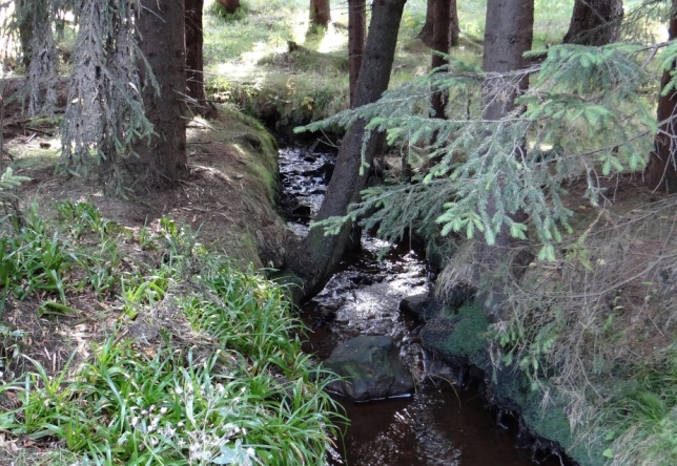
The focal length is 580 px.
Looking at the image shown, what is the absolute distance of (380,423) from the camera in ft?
17.0

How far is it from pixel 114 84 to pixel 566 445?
4.69 metres

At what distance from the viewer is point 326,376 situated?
217 inches

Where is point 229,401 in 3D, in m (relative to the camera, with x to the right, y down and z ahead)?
(-0.65, 1.01, 3.45)

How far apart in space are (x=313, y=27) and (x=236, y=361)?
12301 mm

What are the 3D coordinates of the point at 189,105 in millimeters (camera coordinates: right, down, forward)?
(-2145, -1840, 8425)

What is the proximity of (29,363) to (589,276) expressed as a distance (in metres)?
4.10

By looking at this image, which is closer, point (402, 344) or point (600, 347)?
point (600, 347)

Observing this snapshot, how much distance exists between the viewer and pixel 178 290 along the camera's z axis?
175 inches

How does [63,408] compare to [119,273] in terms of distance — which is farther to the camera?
[119,273]

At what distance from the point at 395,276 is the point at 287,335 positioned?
3.21 metres

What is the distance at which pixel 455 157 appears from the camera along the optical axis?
7826 millimetres

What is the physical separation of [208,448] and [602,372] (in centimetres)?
312

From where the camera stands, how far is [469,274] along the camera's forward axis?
18.7 feet

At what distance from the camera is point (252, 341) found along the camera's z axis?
4.34 meters

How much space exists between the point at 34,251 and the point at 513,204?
3.34 m

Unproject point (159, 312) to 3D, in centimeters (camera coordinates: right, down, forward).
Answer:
(-127, 56, 411)

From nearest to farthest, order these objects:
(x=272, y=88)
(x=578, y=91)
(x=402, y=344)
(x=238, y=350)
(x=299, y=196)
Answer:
(x=578, y=91)
(x=238, y=350)
(x=402, y=344)
(x=299, y=196)
(x=272, y=88)

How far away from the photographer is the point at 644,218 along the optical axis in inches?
173

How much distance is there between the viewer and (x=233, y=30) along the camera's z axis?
49.4 feet

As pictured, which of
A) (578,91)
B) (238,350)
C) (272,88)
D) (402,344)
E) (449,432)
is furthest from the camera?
(272,88)

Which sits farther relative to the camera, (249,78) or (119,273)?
(249,78)

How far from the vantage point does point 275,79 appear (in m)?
11.6
